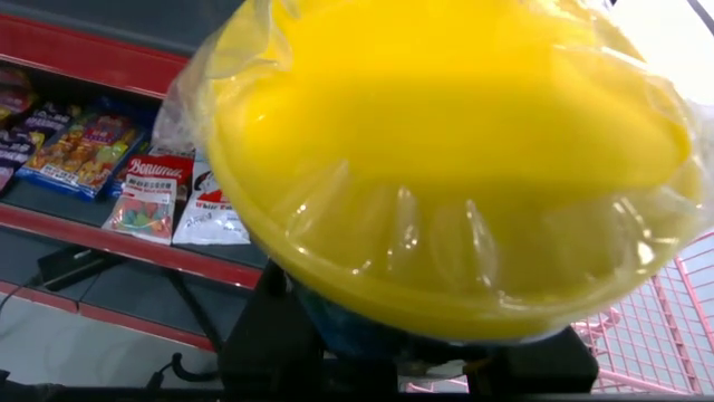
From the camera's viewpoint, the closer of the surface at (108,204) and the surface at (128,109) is the surface at (108,204).
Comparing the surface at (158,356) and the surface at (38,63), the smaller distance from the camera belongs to the surface at (38,63).
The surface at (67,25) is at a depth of 32.5 centimeters.
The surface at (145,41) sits 32.1 centimeters from the camera.
